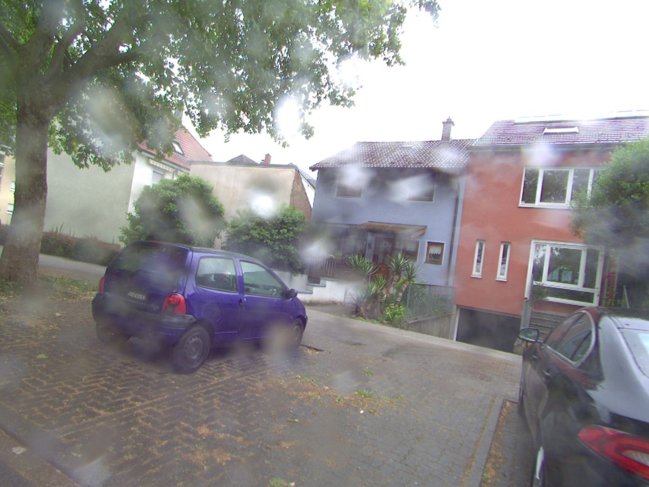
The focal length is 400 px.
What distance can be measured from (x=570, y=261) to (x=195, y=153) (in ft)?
91.8

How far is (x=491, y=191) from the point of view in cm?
1620

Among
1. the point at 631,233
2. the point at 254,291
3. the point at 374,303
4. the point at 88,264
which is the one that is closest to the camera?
the point at 254,291

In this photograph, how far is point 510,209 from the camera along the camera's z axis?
15.8 m

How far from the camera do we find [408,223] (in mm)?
17549

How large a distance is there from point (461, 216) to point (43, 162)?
46.7 ft

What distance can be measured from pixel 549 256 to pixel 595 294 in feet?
5.97

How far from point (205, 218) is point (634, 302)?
15.5 metres

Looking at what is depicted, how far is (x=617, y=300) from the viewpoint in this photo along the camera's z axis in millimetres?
11878

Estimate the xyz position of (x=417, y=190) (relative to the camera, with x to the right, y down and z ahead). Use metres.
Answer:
(4.94, -2.73, 21.82)

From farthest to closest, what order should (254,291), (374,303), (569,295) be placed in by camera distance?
(569,295)
(374,303)
(254,291)

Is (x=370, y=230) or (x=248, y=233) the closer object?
(x=370, y=230)

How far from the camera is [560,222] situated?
14.9 metres

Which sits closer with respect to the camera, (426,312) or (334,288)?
(426,312)

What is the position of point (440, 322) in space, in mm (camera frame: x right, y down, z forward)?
(3929, 2586, 13755)

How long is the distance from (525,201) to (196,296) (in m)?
17.6

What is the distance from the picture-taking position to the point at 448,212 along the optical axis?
55.2 ft

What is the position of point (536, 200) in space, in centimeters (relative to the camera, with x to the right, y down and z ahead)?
(790, -154, 1544)

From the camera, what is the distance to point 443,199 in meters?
17.0

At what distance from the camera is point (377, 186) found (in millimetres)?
18407

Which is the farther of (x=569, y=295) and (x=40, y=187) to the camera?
(x=569, y=295)

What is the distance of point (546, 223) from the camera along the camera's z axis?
49.7 feet

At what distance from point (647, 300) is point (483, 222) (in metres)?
5.77
